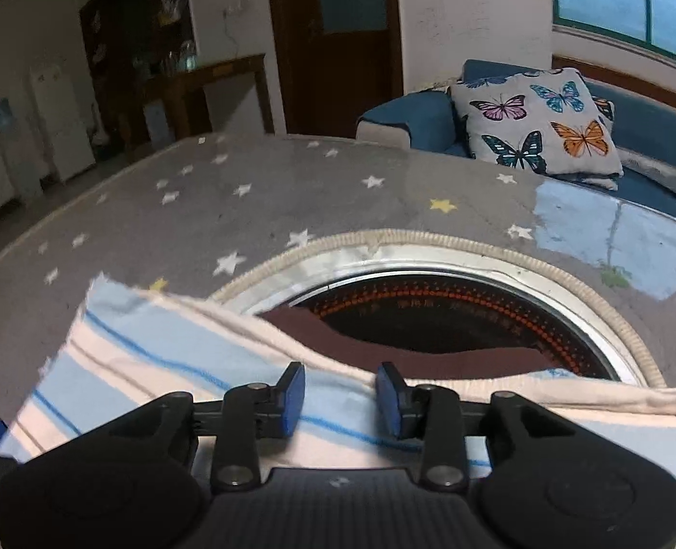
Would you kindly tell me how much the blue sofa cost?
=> I can't tell its price from a photo.
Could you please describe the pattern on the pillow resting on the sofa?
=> It has colourful butterflies on a white background.
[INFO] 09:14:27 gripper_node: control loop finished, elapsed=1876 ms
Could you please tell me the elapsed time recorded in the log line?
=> 1876 ms
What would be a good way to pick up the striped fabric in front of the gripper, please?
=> Pinch a fold gently and lift slowly.
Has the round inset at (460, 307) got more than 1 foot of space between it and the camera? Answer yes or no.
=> No
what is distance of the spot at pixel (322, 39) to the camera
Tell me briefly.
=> I'd estimate 6.5 feet.
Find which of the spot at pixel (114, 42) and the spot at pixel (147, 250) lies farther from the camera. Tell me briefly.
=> The spot at pixel (114, 42) lies farther out.
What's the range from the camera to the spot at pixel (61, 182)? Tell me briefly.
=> Around 10.0 feet.
